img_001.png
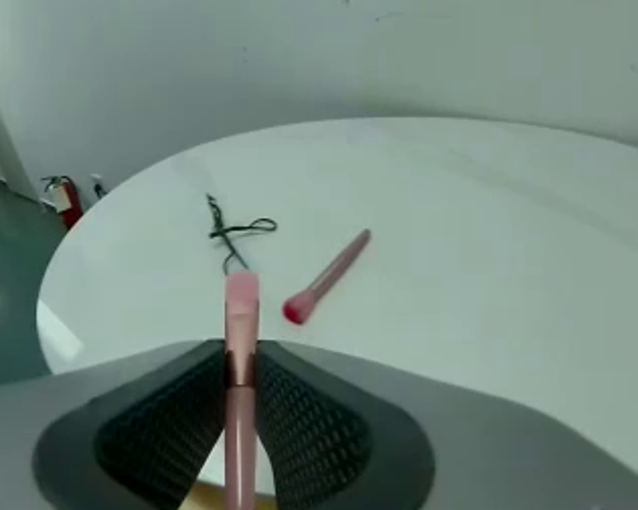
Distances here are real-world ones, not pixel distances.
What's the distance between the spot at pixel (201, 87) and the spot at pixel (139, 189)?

~0.435 m.

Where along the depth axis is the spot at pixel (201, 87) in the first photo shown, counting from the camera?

~0.661 m.

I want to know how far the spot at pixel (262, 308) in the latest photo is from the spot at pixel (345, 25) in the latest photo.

~0.529 m.

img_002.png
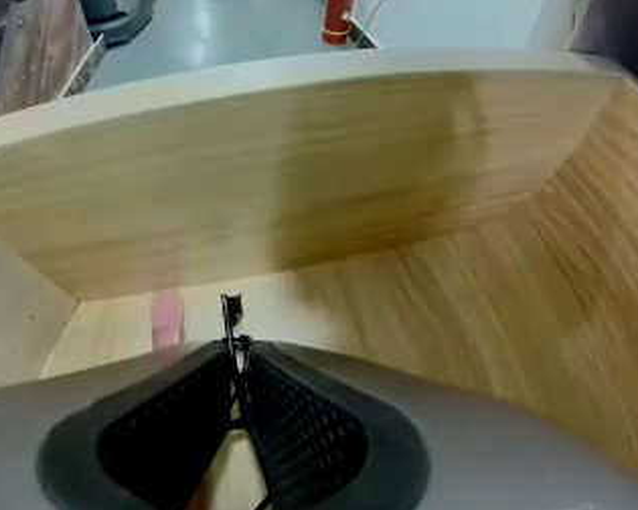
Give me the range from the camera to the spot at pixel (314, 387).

~0.083 m.

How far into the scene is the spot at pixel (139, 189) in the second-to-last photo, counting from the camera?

~0.386 m.

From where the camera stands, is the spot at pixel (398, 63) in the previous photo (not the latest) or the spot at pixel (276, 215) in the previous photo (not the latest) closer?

The spot at pixel (276, 215) in the previous photo (not the latest).

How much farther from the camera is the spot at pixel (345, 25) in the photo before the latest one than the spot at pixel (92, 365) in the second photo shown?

0.358 m.

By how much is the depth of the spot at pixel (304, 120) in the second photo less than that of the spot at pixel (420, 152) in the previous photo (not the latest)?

0.348 m.

